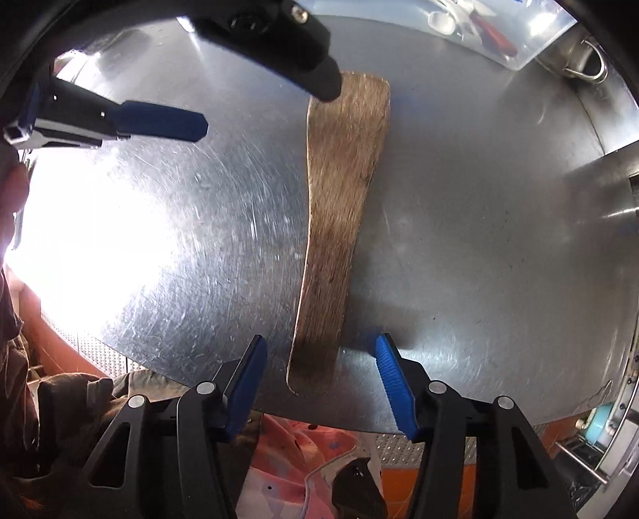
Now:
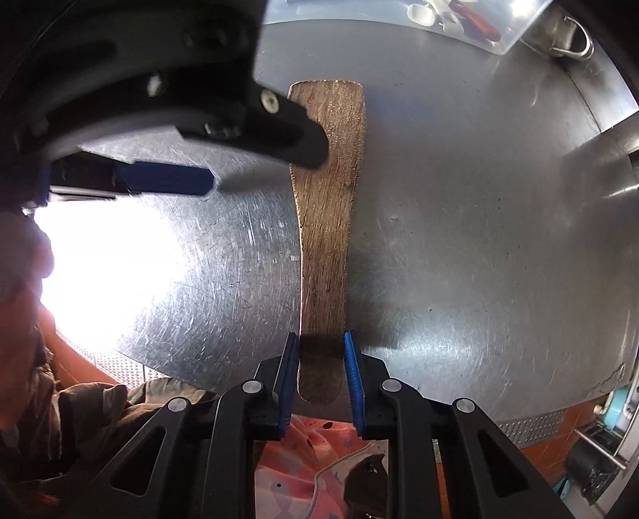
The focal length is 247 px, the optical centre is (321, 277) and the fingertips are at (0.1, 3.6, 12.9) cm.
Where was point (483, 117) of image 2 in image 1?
[493, 129]
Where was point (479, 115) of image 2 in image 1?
[490, 126]
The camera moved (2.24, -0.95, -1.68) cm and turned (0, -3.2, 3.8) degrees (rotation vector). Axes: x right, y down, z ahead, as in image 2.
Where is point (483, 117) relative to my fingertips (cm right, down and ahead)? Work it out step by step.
In image 1: (493, 129)
Lens distortion: too large to triangulate
Depth by eye ≈ 14.5 cm
Right of the camera ≈ 14.0 cm
Down from the camera ≈ -13.8 cm
Offset = (right, down, depth) - fingertips = (14.0, -13.8, 14.5) - (0.1, 3.6, 12.9) = (13.9, -17.4, 1.6) cm
Between the fingers? no
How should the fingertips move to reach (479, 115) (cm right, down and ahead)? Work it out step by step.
In image 1: (490, 126)
Lens distortion: too large to triangulate
Depth by eye ≈ 14.5 cm
Right of the camera ≈ 13.6 cm
Down from the camera ≈ -13.9 cm
Offset = (right, down, depth) - fingertips = (13.6, -13.9, 14.5) - (0.1, 3.6, 12.9) = (13.5, -17.5, 1.6) cm
Between the fingers? no
